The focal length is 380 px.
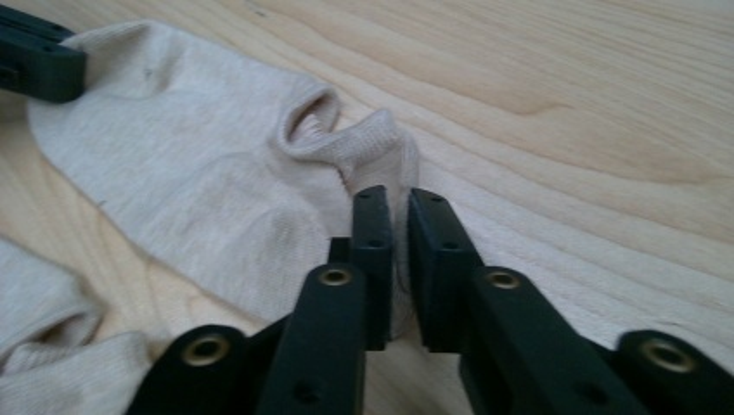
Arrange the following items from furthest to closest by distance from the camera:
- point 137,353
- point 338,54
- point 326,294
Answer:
1. point 338,54
2. point 137,353
3. point 326,294

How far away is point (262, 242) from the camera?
97mm

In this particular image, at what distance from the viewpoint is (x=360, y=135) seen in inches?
4.21

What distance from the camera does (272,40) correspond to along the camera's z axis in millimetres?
166

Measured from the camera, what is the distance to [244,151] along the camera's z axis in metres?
0.119

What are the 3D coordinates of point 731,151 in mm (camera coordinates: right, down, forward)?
(115, -18, 118)

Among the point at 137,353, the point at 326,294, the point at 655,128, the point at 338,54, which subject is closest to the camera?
the point at 326,294

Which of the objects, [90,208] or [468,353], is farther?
[90,208]

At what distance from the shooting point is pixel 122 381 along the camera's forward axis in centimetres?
8.9

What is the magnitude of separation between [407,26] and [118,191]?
0.128 meters

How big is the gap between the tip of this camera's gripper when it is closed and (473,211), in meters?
0.025

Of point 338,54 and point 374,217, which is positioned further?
point 338,54

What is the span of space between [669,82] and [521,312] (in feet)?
0.416

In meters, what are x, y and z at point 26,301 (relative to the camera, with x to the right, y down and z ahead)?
(-0.102, 0.028, 0.112)

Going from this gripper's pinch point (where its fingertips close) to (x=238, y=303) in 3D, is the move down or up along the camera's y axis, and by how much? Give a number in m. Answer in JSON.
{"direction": "down", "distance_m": 0.017}

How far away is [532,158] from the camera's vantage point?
0.405ft

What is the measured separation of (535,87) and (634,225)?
0.060 m

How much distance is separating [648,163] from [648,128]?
0.58 inches

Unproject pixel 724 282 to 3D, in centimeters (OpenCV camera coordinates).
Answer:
(9.5, 2.0, 9.9)

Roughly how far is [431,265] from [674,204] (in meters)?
0.088

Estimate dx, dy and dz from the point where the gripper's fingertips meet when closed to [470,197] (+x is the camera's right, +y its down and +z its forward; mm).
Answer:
(24, -9, 6)

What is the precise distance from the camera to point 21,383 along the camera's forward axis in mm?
90

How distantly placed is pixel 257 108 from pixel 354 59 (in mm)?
48

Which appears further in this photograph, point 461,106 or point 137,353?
point 461,106

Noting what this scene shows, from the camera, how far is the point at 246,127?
0.127m

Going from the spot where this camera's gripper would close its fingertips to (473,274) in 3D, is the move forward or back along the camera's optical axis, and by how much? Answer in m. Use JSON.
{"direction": "back", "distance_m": 0.041}

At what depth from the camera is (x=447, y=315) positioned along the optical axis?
2.98 inches
